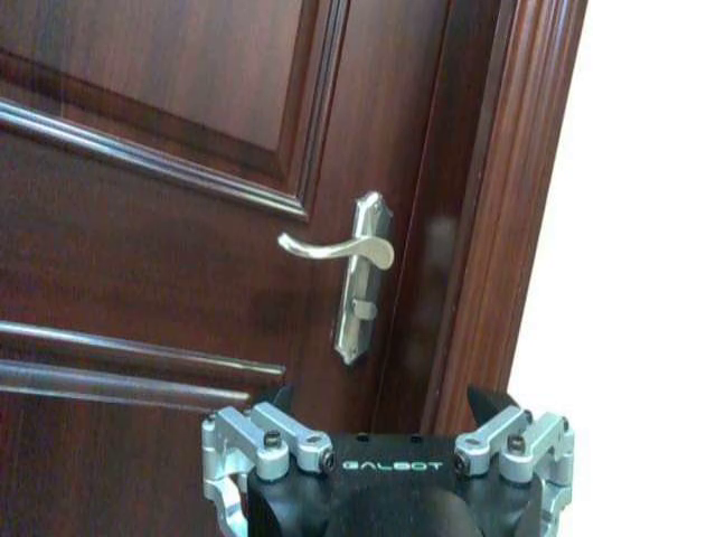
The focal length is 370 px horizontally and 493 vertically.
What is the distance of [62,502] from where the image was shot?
0.36 m

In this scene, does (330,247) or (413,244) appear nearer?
(330,247)

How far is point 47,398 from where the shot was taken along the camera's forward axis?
1.145ft

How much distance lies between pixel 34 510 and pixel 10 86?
30.1 cm

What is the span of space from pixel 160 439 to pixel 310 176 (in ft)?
0.87

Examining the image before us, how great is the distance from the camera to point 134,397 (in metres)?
0.37

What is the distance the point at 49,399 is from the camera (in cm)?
35.0

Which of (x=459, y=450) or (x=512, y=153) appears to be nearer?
(x=459, y=450)

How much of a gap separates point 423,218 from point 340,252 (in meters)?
0.11

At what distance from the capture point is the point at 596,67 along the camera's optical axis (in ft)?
1.29

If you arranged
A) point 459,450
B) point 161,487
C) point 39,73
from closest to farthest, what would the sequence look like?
1. point 459,450
2. point 39,73
3. point 161,487

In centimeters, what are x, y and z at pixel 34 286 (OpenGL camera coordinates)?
(-30.8, -0.8, -33.8)

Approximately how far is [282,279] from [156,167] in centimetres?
15.1

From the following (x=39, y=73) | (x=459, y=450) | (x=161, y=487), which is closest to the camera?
(x=459, y=450)

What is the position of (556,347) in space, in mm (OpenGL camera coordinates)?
(224, -63, -418)

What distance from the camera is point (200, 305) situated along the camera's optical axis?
1.254 ft

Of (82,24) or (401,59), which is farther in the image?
(401,59)

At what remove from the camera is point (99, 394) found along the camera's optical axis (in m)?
0.36

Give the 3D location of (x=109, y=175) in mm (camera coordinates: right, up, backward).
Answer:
(-245, 72, -348)

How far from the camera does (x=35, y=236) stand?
1.096 feet

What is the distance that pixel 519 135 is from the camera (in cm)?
34.0

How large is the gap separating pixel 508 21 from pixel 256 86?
252 millimetres

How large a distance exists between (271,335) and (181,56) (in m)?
0.23
